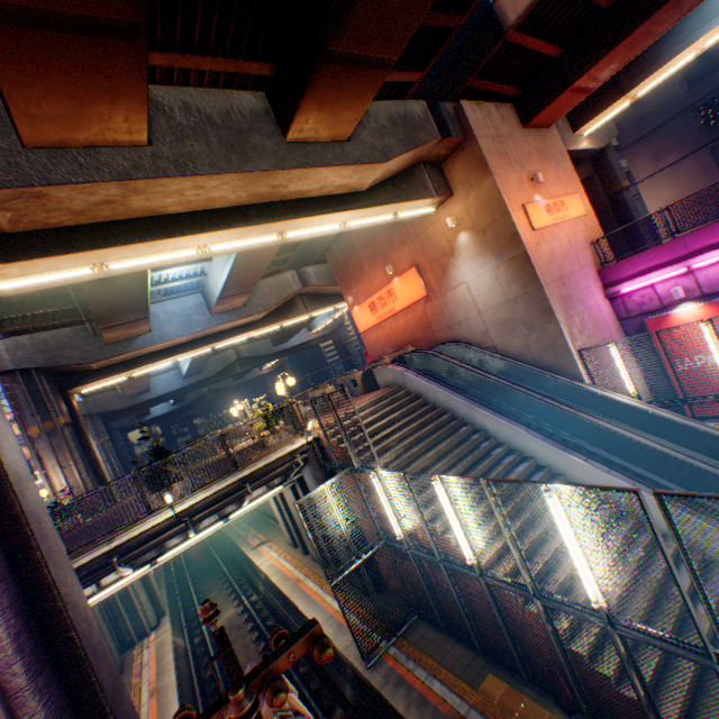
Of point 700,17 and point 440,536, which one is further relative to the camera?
point 700,17

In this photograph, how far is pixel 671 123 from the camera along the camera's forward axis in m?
26.7

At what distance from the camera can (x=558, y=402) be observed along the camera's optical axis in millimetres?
11992

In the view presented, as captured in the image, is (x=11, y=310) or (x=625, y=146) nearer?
(x=11, y=310)

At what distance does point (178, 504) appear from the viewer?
10.4 m

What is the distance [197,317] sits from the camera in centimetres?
2086

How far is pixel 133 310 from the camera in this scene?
15.9 m

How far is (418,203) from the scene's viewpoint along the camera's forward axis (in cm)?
1398

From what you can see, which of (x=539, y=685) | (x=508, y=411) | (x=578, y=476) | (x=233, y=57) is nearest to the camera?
(x=539, y=685)

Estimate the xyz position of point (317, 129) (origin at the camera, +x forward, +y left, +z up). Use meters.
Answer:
(9.62, 1.13, 6.15)

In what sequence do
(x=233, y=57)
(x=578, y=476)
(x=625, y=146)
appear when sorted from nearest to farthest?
(x=233, y=57) → (x=578, y=476) → (x=625, y=146)

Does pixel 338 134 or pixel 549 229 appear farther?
pixel 549 229

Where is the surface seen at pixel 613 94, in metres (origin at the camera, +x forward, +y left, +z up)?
(16.61, -11.76, 12.22)

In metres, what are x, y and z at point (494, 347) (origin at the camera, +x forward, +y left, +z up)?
(15.77, -5.94, 0.52)

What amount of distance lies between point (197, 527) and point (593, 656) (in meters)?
11.3

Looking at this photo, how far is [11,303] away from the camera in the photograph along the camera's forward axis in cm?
1473

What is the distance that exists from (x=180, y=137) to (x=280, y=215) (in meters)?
3.10

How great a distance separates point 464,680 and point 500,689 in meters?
0.87

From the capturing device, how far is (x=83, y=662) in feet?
21.3

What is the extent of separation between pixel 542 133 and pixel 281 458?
57.8 feet

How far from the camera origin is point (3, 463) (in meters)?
6.55

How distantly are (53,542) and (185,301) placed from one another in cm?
1572

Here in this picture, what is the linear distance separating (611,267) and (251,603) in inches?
897
